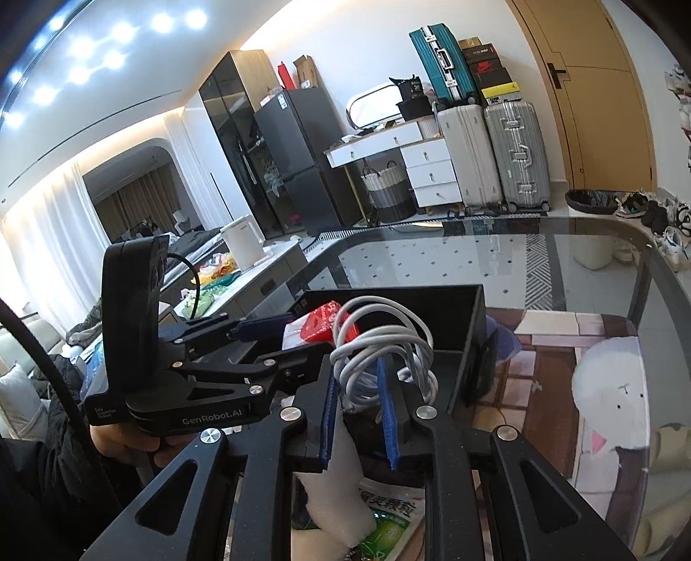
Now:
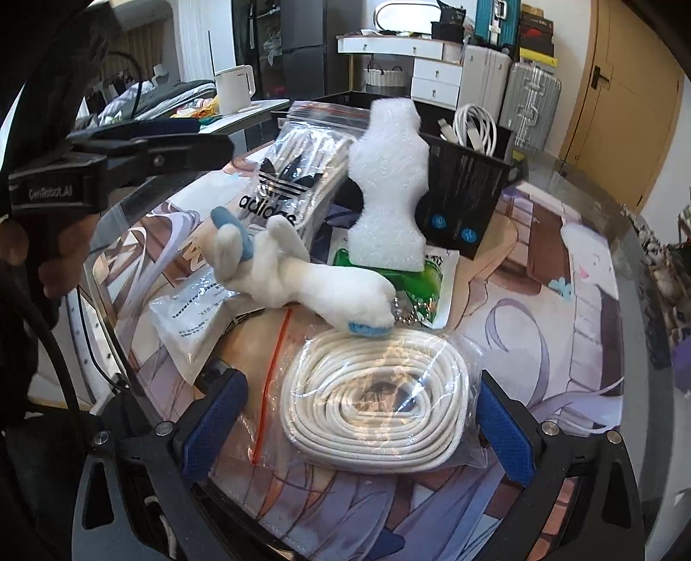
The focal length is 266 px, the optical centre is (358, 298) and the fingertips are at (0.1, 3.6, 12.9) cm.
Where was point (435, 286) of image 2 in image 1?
[388, 543]
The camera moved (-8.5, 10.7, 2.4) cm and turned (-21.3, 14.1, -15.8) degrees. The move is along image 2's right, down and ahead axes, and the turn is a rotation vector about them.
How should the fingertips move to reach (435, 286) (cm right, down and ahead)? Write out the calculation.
In image 1: (388, 543)
Lens distortion: noticeable, but triangulation still works here
With the camera's turn undone = (388, 543) rotated by (21.3, -14.1, 15.8) degrees = (280, 398)
Parallax in x = 280 - 435 = -155 px
Pixels from centre = 280 - 358 = -78 px
Depth = (focal length · move right - pixels from centre · move ahead) / parallax = (266 · (-8.5) - (-78) · 2.4) / (-155) = (-2261 - (-187.2)) / (-155) = -2073.8 / (-155) = 13.4 cm
Right of the camera = (x - centre x) · depth / focal length = (435 - 358) · 13.4 / 266 = 3.9 cm
Down from the camera = (y - centre y) · depth / focal length = (286 - 298) · 13.4 / 266 = -0.6 cm
Offset = (right, down, depth) - fingertips = (3.9, -0.6, 13.4) - (0.1, 3.6, 12.9) = (3.8, -4.2, 0.5) cm
If I closed now, would that point be between the fingertips? no
